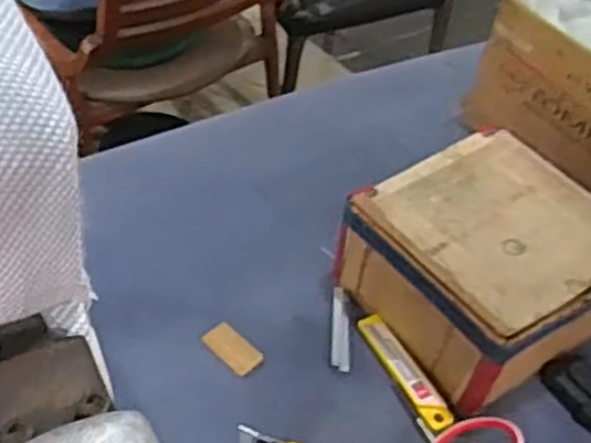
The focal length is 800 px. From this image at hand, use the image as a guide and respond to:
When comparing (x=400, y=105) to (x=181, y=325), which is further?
(x=400, y=105)

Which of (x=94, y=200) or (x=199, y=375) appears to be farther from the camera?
(x=94, y=200)

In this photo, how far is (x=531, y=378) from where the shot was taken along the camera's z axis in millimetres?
868

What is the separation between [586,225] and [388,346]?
0.744ft

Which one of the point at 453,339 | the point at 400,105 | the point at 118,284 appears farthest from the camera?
the point at 400,105

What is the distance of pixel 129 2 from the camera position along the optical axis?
135.2cm

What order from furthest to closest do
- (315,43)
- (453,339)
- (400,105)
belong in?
1. (315,43)
2. (400,105)
3. (453,339)

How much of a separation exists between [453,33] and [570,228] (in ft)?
4.61

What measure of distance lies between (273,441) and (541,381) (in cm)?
28.4

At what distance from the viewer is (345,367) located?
85.3cm

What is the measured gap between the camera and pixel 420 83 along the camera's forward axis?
1.26 meters

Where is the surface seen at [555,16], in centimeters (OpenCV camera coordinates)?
(31.4, -25.5, 104.9)

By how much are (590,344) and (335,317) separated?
263 millimetres

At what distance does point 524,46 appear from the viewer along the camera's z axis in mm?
1008

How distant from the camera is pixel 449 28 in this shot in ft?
7.09

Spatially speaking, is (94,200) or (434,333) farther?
(94,200)

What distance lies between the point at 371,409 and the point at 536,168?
12.23 inches

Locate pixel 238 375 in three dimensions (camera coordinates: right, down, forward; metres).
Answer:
(-0.060, 0.156, 0.824)

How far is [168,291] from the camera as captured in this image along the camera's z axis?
0.90 m

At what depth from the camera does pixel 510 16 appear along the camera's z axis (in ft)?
3.30

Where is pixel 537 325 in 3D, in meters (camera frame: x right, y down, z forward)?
(0.210, 0.091, 0.765)

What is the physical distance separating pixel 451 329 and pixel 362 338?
112 millimetres

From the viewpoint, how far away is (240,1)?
158.1 cm
